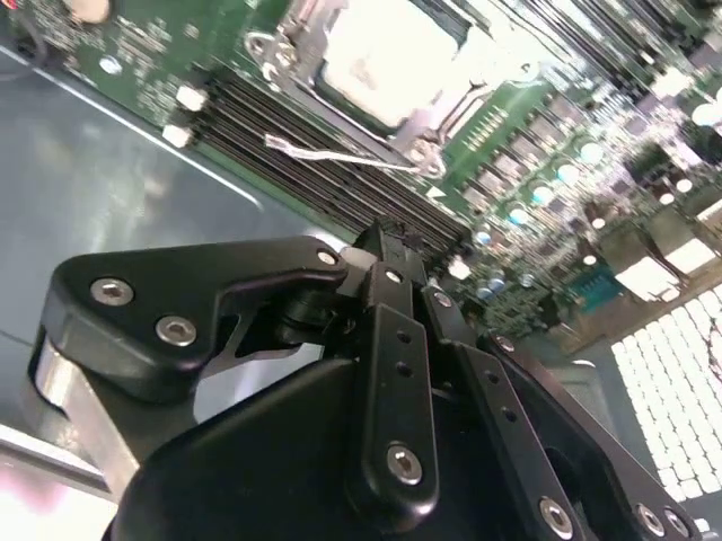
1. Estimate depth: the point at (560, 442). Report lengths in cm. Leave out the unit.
9.7
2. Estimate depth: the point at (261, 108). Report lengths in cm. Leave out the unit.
20.0
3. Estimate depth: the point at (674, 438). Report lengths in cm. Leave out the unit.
17.2
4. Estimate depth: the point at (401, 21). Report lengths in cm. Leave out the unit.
16.5
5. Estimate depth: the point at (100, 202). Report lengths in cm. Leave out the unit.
22.2
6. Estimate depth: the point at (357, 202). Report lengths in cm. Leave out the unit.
22.6
